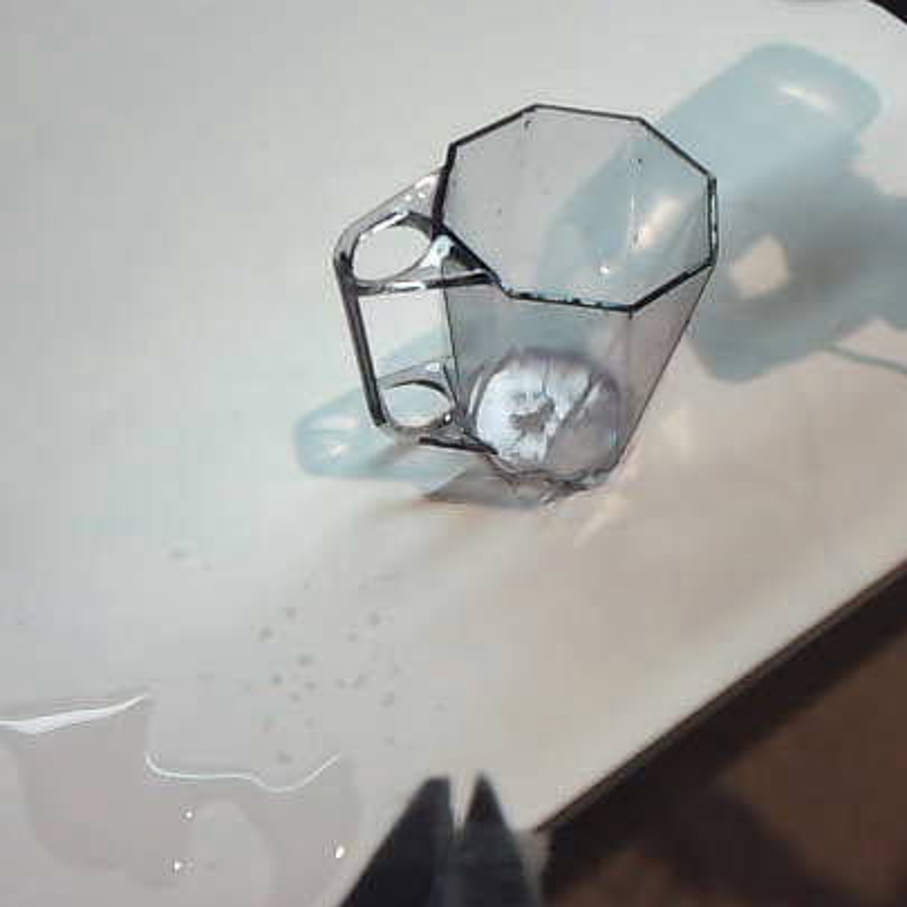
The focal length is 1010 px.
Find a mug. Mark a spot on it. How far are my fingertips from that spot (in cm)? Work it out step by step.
Where the fingertips would meet: pixel (457, 820), depth: about 9.5 cm
Mug: pixel (565, 220), depth: about 33.0 cm
Forward = object depth - fingertip depth = 33.0 - 9.5 = 23.5 cm
Right of the fingertips: about 1.2 cm
Down from the fingertips: about -10.0 cm
Total distance = sqrt(forward^2 + right^2 + down^2) = sqrt(23.5^2 + 1.2^2 + (-10.0)^2) = 25.6 cm
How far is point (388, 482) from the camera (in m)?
0.344
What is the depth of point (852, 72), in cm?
50.1
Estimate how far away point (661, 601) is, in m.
0.328
